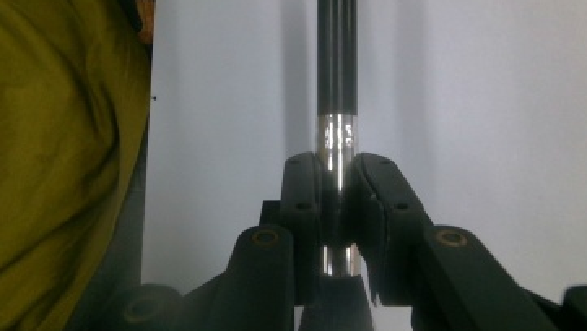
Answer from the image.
**Camera-to-spot at x=490, y=7 range? A rough figure will do.**
0.16 meters

**How far is the spot at x=501, y=223 from me, looking through this camera? A rough figure will do.**
0.15 meters

**Please tell me the depth of the handle located at x=335, y=46 as seen from the camera. A rough figure will do.**
0.10 meters

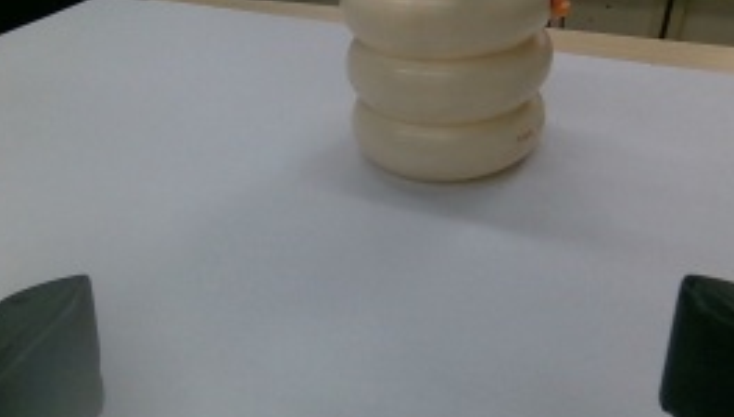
**Camera-to-pot located at x=449, y=59 range? A rough figure will do.**
0.28 meters

**How far is the spot at x=337, y=398 from me, looking through this camera? A rough figure will do.**
0.21 meters

**Please tell me the depth of the spot at x=713, y=262 as seen from the camera. A rough figure will do.**
0.25 meters

